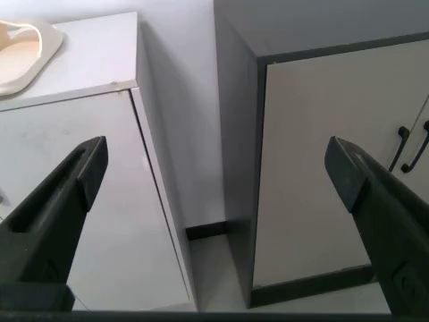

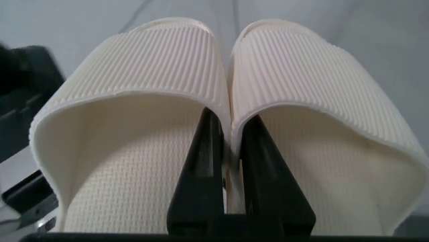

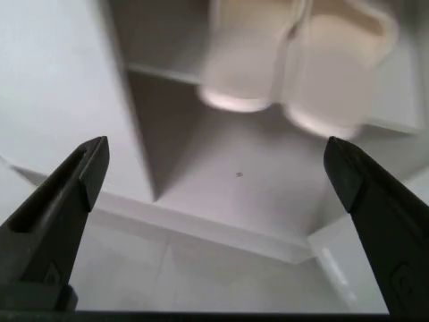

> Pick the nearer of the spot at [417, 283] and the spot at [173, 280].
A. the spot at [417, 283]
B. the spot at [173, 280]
A
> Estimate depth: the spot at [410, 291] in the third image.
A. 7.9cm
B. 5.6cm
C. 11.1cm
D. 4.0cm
A
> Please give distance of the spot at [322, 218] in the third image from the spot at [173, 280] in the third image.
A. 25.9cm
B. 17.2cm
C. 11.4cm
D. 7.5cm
A
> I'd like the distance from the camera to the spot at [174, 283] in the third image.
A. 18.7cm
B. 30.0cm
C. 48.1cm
C
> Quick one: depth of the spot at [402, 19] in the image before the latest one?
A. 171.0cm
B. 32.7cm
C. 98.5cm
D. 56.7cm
B
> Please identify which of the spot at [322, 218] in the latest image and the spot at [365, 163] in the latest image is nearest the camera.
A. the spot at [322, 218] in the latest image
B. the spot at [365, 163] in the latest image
B
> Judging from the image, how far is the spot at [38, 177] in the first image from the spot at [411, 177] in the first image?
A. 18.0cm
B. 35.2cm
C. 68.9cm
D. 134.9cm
C
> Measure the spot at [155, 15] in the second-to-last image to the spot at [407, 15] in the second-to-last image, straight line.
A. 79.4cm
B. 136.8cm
A
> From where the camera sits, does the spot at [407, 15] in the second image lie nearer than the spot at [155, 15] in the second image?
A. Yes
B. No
A
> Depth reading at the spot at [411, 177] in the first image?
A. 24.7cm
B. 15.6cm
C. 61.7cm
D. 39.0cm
C
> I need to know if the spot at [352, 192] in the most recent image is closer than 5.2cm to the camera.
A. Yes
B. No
B
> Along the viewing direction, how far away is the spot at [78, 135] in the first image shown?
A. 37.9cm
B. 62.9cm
A
